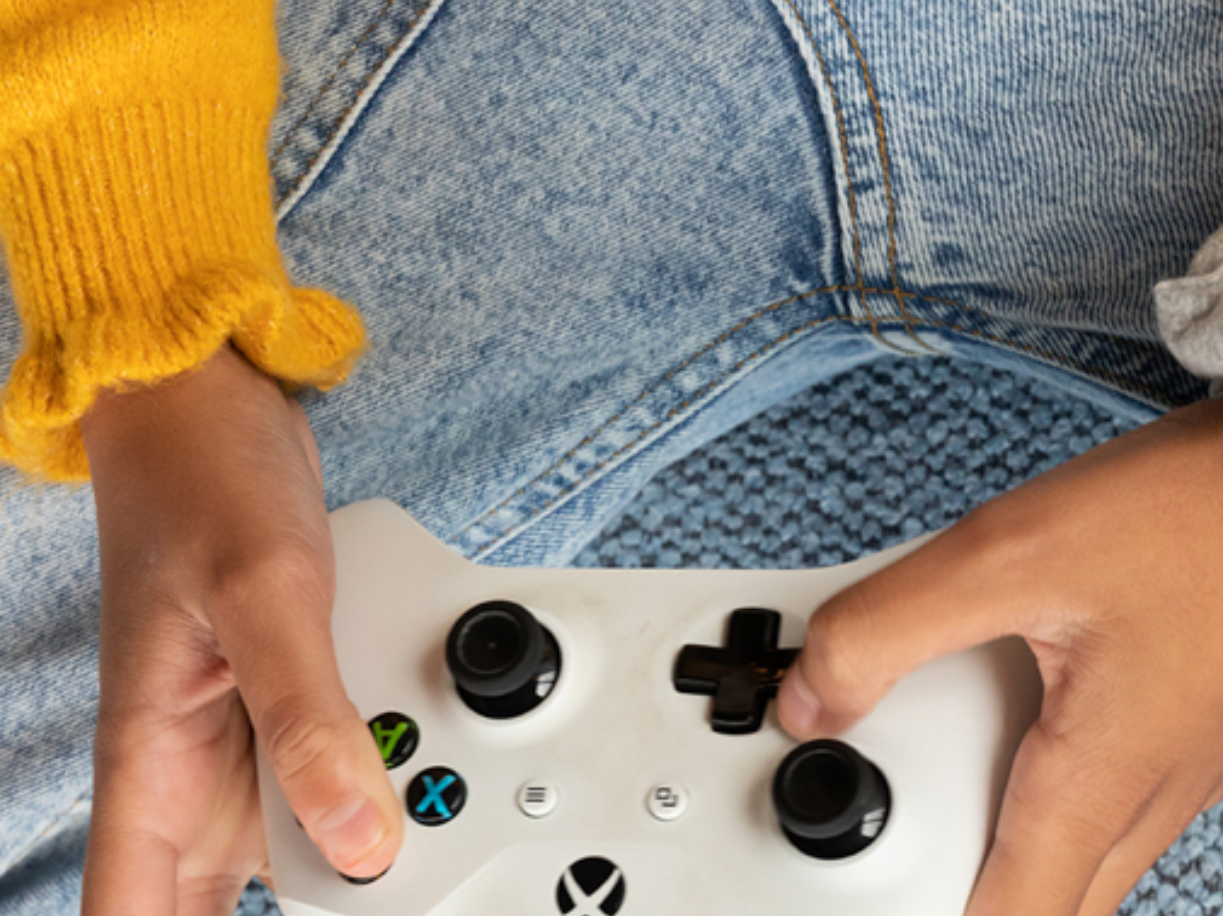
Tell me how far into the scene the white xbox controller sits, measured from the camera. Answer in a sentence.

From the lens, the white xbox controller is about 478 mm away.

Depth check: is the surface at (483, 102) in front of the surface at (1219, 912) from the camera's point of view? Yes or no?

Yes.

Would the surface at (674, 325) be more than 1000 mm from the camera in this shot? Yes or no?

No.

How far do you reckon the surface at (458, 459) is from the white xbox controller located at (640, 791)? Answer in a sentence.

The surface at (458, 459) and the white xbox controller located at (640, 791) sit about 117 mm from each other.

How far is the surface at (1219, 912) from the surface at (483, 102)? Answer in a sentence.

distance from the surface at (1219, 912) to the surface at (483, 102) is roughly 301 mm

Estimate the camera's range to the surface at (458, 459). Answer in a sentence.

The surface at (458, 459) sits 561 mm from the camera.

